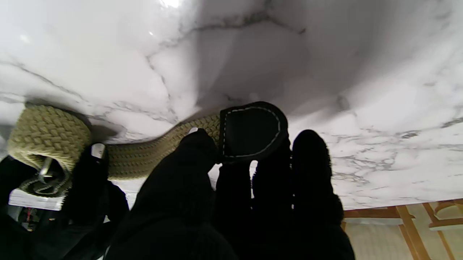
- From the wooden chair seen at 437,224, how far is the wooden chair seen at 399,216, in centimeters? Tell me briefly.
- Straight line: 6.2 cm.
